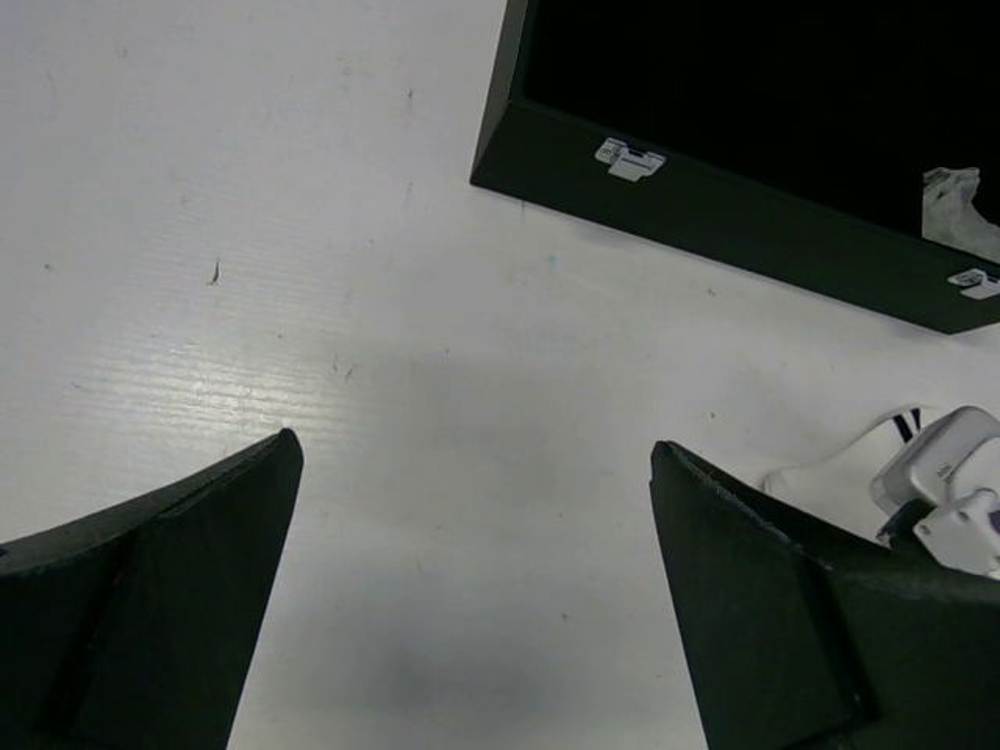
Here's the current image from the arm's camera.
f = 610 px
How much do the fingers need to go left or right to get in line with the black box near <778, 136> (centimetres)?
right by 16.6
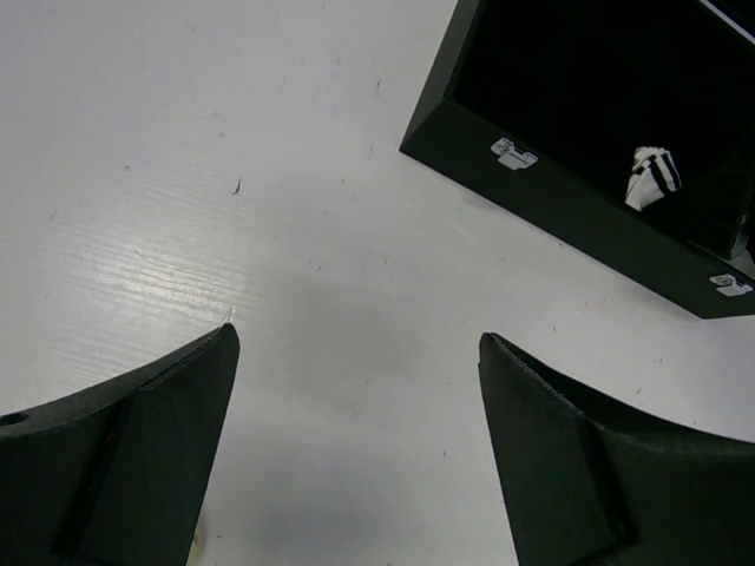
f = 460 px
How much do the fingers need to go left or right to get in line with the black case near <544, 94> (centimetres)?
right by 14.1
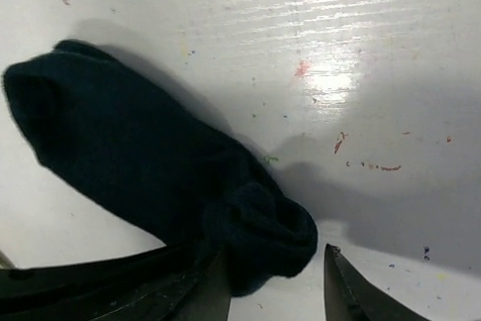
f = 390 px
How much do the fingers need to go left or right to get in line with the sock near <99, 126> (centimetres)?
left by 7.9
